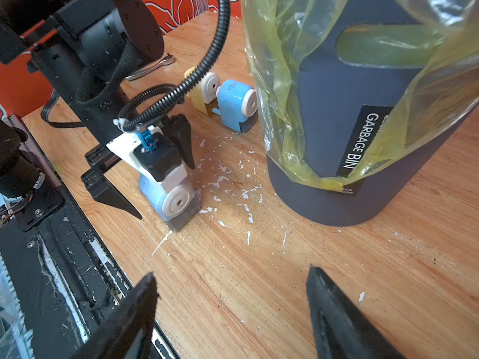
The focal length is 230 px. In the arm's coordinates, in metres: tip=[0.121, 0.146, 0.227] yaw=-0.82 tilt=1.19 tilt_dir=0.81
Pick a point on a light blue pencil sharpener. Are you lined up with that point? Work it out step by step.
Light blue pencil sharpener: pixel (236, 110)
Where the gripper would land, going straight down: (260, 334)
Gap right in the image: about -0.020 m
Gap up in the image: about 0.309 m
Image right, in the arm's axes = (cos(yaw), sin(yaw)) = (cos(-0.82), sin(-0.82)) = (0.682, -0.731)
Image up, in the arm's axes = (-sin(yaw), cos(yaw)) = (0.731, 0.682)
Move = gap right * image right + gap up * image up = -0.020 * (0.682, -0.731) + 0.309 * (0.731, 0.682) = (0.212, 0.225) m
Goal = tip + move = (0.121, 0.146) + (0.212, 0.225) = (0.333, 0.371) m
Length of the move = sqrt(0.212^2 + 0.225^2) = 0.309 m
Lined up (within 0.02 m)? 0.309 >= 0.02, so no
